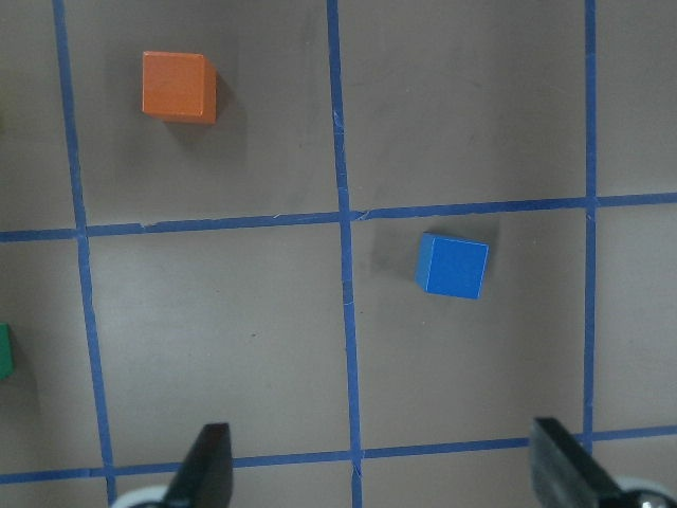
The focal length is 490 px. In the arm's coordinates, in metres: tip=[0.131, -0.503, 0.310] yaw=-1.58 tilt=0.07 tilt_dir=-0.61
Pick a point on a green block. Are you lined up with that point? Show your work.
Green block: at (5, 349)
Going straight down, the gripper lands at: (342, 296)
Offset right in the image ≈ -0.315 m
Offset up in the image ≈ -0.040 m
Image right, in the arm's axes = (cos(yaw), sin(yaw)) = (cos(-1.58), sin(-1.58)) = (-0.009, -1.000)
Image up, in the arm's axes = (-sin(yaw), cos(yaw)) = (1.000, -0.009)
Move = offset right · image right + offset up · image up = -0.315 · (-0.009, -1.000) + (-0.040) · (1.000, -0.009) = (-0.037, 0.315) m
Target = tip + move = (0.131, -0.503) + (-0.037, 0.315) = (0.094, -0.188) m
Distance to move = √((-0.037)² + 0.315²) = 0.317 m
Lined up (within 0.02 m)? 0.317 ≥ 0.02, so no
